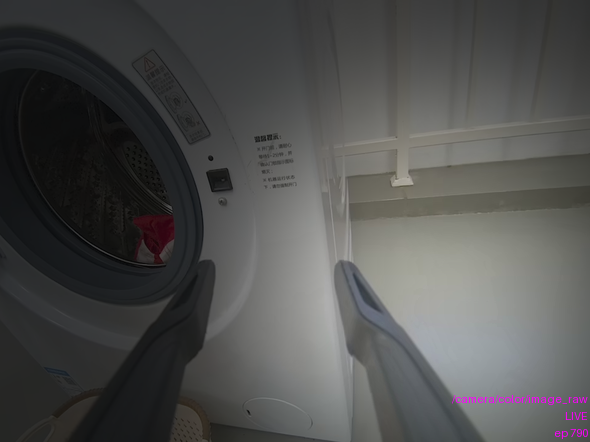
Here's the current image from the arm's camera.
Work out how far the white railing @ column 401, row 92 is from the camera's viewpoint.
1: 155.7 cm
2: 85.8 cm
2: 85.8 cm
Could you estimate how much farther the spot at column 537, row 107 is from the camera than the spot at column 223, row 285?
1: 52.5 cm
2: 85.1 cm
1: 52.5 cm
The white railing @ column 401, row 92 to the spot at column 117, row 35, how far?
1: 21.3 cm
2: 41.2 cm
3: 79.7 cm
3: 79.7 cm
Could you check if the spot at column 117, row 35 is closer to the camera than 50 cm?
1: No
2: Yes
2: Yes
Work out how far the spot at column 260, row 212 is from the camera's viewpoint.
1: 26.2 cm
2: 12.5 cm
1: 26.2 cm
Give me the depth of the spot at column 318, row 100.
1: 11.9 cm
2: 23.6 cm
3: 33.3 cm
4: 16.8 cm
2: 23.6 cm
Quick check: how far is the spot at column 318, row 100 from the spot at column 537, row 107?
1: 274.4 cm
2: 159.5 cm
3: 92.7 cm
3: 92.7 cm
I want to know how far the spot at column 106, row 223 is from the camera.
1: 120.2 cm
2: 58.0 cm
2: 58.0 cm
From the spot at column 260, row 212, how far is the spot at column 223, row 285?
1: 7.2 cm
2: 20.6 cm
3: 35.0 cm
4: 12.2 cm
4: 12.2 cm
